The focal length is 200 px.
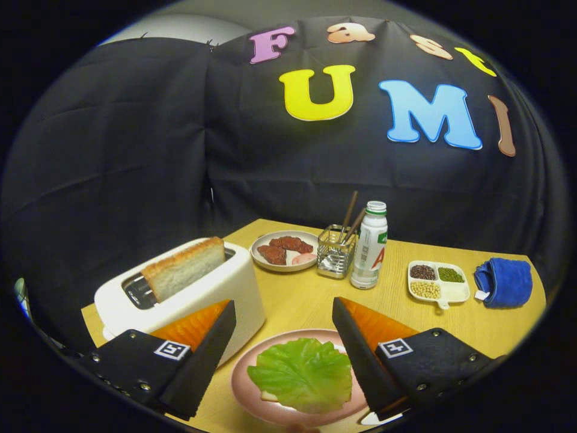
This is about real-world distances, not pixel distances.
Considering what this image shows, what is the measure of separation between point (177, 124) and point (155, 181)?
33.2 centimetres

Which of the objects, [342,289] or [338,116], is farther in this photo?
[338,116]

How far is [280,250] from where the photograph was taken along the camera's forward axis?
1.779 ft

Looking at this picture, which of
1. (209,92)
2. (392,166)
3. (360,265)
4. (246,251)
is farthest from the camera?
(209,92)

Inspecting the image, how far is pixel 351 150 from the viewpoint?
2.067ft

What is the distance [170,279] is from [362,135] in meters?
0.698

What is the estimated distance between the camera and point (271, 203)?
837 millimetres

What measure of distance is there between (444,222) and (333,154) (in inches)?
19.49

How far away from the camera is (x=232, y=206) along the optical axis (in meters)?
0.942

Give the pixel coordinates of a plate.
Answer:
[251, 394]

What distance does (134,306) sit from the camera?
0.456ft

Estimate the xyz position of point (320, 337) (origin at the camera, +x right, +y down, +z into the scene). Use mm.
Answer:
(52, 222, 258)

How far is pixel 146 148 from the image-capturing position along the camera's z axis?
63.3cm

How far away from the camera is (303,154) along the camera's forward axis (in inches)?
28.10

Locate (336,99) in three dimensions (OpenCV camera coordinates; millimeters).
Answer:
(178, -498, 590)

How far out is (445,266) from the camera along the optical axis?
14.84 inches

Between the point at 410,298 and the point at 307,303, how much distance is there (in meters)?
0.228

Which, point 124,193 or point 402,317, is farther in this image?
point 124,193
